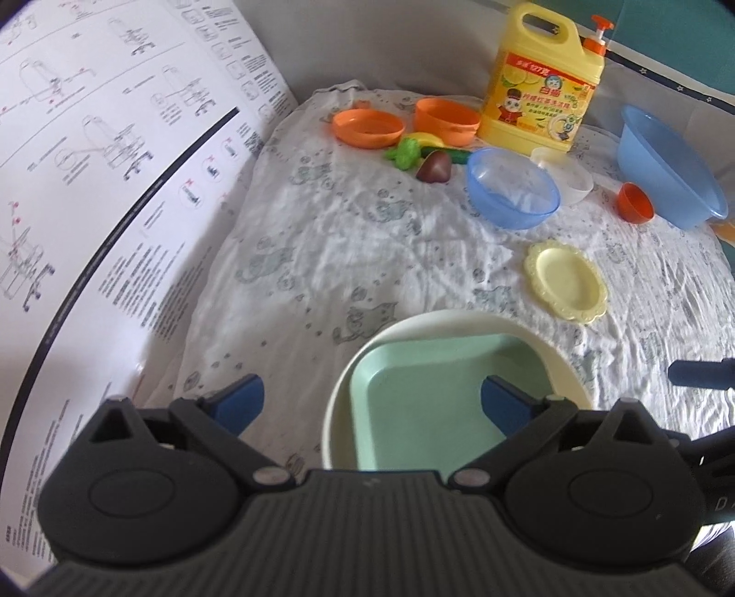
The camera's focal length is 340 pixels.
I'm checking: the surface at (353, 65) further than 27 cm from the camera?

Yes.

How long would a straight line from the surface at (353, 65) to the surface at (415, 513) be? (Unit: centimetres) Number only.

64.6

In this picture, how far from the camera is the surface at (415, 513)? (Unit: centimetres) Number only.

5.1

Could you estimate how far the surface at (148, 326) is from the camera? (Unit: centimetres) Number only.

24.6

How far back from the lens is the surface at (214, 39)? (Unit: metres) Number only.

0.365

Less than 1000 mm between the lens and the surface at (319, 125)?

Yes.

